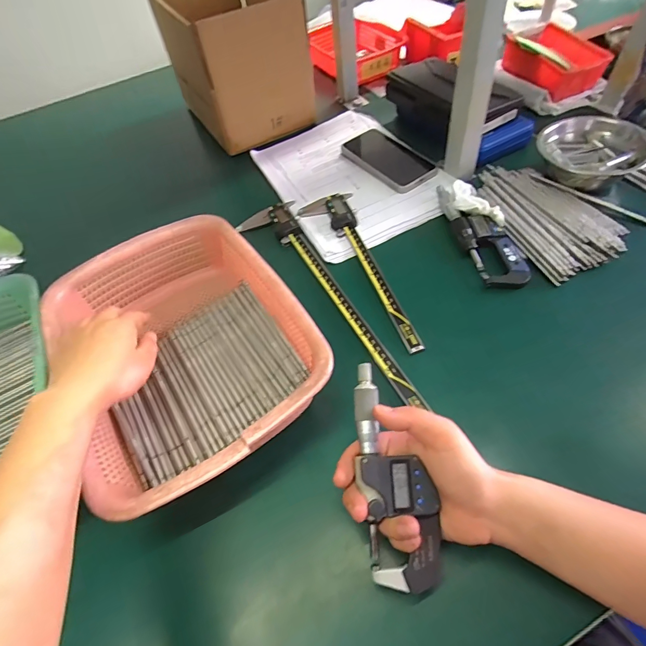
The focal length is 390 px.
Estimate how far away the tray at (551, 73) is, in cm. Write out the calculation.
Endpoints: (505, 39), (596, 83)
Real size: about 16.8 cm
Size in the image = sqrt((596 - 505)^2 + (83 - 39)^2) = 101 px
Depth = focal length * real size / size in the image = 390 * 16.8 / 101 = 64.9 cm
